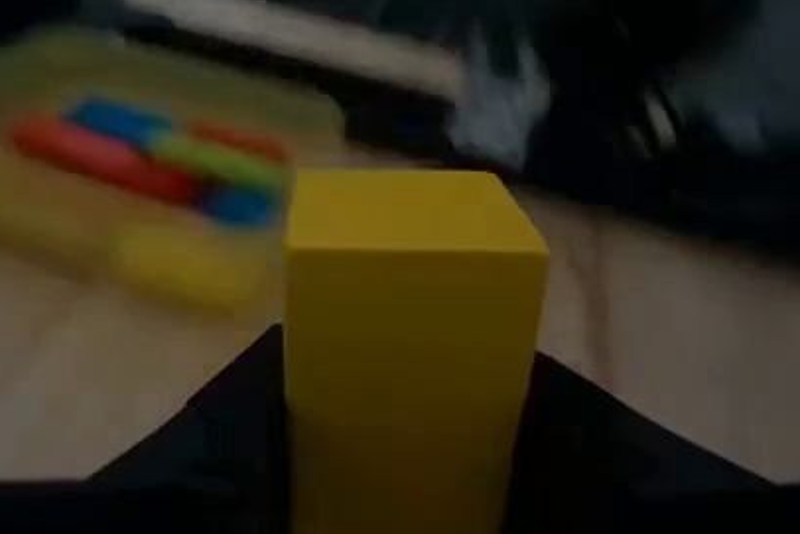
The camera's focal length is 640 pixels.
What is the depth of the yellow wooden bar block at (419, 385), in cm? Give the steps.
Real size ~ 3.0 cm
Edges: (286, 385), (527, 385)
Size in the image = 527 - 286 = 241 px
Depth = focal length * real size / size in the image = 640 * 3.0 / 241 = 8.0 cm
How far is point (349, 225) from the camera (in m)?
0.08
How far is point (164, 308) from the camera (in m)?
0.30
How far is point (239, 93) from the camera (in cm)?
36.9
